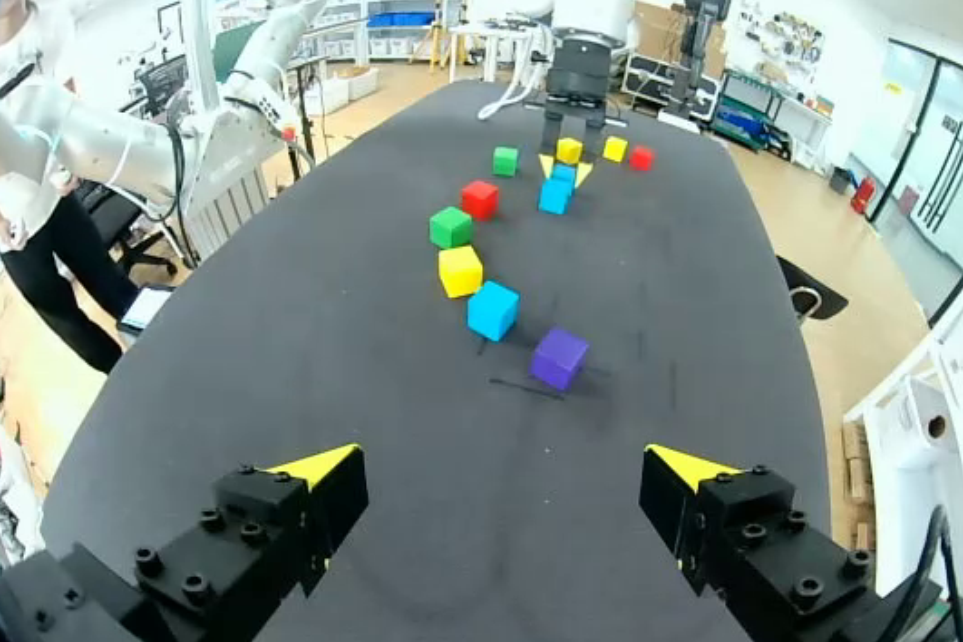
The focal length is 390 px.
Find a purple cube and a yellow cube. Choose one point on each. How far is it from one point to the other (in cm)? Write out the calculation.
Purple cube: at (561, 352), depth ≈ 27.0 cm
Yellow cube: at (459, 267), depth ≈ 31.8 cm
Offset in the image plane ≈ 10.4 cm
Depth offset = 31.8 − 27.0 = 4.8 cm
Distance = √(offset in the image plane² + depth offset²) = √(10.4² + 4.8²) = 11.5 cm
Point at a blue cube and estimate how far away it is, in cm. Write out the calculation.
Location: (492, 312)
Edges: (480, 334), (503, 287)
Size in pixels = √((503 − 480)² + (334 − 287)²) = 52 px
Real size ≈ 4.2 cm
Distance from the camera = focal length × real size / size in pixels = 390 × 4.2 / 52 = 31.5 cm
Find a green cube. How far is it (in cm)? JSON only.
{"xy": [452, 225], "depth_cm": 36.0}
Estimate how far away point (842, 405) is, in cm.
117.2
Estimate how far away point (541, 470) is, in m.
0.240
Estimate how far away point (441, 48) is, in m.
3.190
